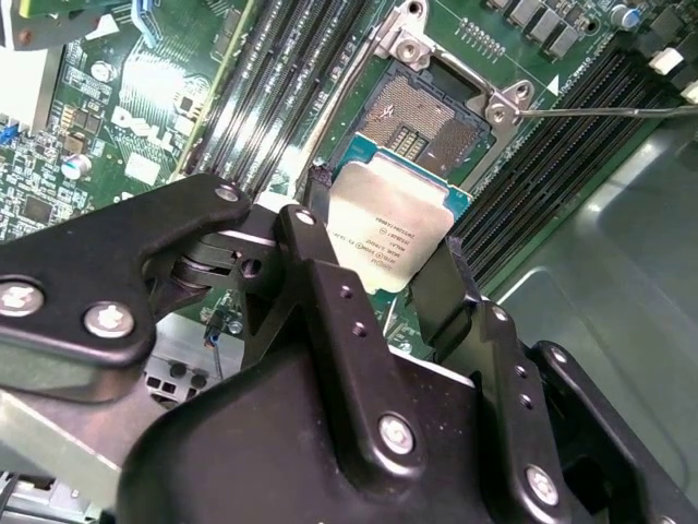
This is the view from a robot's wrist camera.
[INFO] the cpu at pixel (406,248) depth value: 15.2 cm
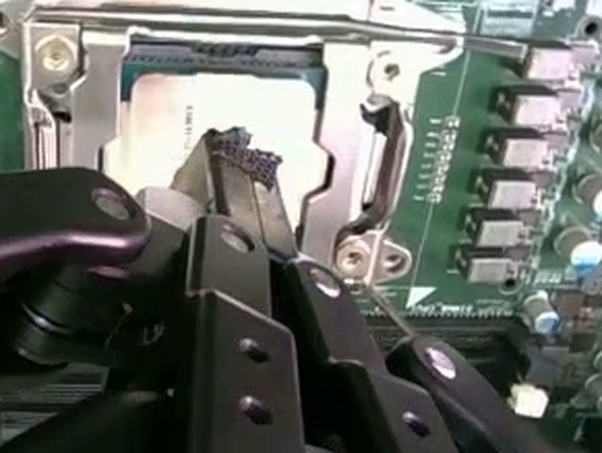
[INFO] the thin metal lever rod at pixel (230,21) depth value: 16.8 cm
